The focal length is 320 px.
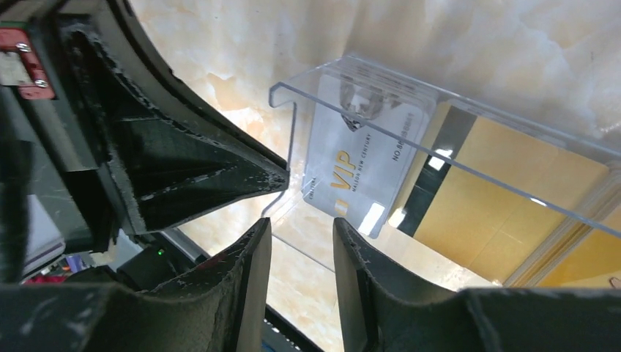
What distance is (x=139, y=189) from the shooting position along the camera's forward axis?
0.461 feet

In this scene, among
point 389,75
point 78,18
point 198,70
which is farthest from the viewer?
point 198,70

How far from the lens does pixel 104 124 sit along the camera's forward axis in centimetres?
11.0

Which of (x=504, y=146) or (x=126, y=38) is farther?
(x=504, y=146)

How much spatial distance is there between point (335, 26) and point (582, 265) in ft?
0.528

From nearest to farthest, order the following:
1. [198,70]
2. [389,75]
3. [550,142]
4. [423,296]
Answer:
1. [423,296]
2. [550,142]
3. [389,75]
4. [198,70]

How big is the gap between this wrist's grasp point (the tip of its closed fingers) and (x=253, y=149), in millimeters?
46

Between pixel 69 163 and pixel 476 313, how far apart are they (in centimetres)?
12.6

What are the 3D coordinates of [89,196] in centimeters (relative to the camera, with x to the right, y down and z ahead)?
(-8.8, 0.7, 12.5)

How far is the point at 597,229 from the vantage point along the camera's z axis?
4.79 inches

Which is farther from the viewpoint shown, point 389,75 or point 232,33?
point 232,33

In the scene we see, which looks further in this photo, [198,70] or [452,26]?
[198,70]

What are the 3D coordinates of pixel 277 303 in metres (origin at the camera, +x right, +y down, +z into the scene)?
(-0.039, 0.148, 0.371)

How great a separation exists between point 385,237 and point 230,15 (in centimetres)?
18.3

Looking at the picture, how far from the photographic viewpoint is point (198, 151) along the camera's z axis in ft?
0.486

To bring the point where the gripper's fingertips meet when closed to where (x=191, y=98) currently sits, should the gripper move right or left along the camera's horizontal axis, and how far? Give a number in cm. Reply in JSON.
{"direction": "left", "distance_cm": 5.2}

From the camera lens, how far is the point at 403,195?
0.187m

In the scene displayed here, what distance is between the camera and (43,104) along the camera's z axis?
9.4 centimetres

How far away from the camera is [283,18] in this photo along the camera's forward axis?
18.6cm

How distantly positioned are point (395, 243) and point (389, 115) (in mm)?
108

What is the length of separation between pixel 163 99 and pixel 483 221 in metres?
0.164

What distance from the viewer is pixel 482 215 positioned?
0.165 m

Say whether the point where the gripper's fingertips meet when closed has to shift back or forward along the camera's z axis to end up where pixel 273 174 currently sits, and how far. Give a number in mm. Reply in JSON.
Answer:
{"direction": "forward", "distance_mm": 25}

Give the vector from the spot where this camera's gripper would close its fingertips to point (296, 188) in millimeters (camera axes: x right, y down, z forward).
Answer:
(-8, -13, 102)

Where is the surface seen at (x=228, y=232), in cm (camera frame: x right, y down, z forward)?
(-9.1, 6.0, 35.1)

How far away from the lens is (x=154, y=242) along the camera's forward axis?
1.521ft

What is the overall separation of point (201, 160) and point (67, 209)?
0.056 m
